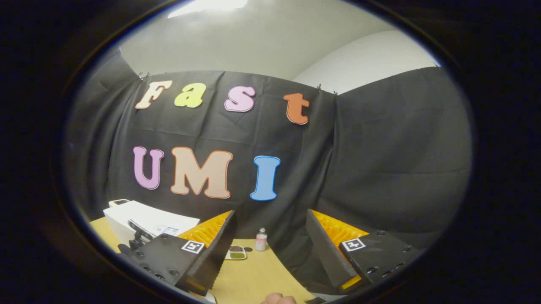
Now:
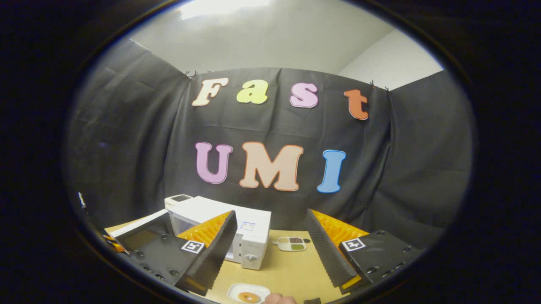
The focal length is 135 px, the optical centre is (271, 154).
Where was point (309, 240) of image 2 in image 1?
[251, 249]
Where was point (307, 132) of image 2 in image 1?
[238, 137]
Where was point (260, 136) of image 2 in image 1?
[190, 141]
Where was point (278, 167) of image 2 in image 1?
[207, 173]
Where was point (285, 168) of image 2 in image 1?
[213, 175]
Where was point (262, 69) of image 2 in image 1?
[206, 72]
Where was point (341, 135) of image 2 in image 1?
[275, 140]
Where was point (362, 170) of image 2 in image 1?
[299, 177]
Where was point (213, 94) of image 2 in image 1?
[155, 97]
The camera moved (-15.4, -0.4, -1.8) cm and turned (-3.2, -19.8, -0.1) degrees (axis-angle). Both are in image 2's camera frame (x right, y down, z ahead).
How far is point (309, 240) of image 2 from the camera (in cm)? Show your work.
In image 1: (251, 249)
Lens distortion: too large to triangulate
Estimated depth ≈ 65.1 cm
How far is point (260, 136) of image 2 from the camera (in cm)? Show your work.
In image 1: (190, 141)
Lens distortion: too large to triangulate
Estimated depth ≈ 84.2 cm
